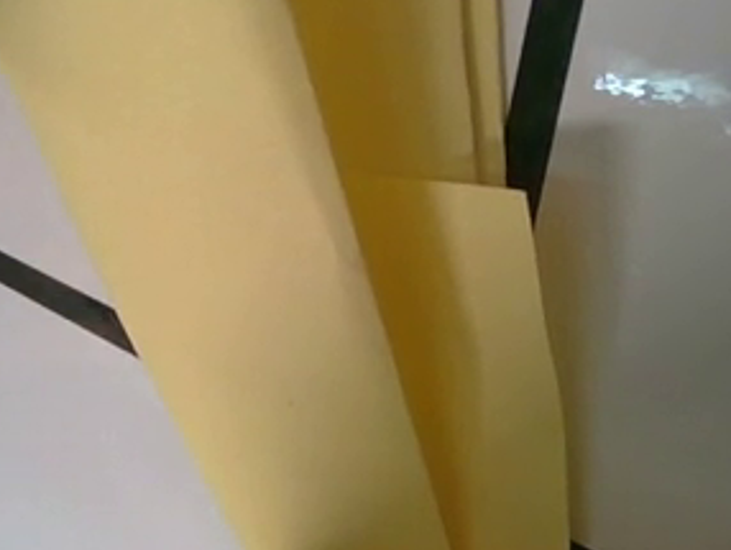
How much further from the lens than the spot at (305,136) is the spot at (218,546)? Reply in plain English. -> 2.3 centimeters, approximately.
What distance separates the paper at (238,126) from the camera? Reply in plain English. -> That's 8.5 centimeters.
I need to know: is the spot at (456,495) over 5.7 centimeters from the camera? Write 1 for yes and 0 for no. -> 1
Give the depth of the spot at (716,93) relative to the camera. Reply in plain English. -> Around 6.7 centimeters.
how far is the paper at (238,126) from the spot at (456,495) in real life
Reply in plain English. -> About 3.5 centimeters, straight-line.
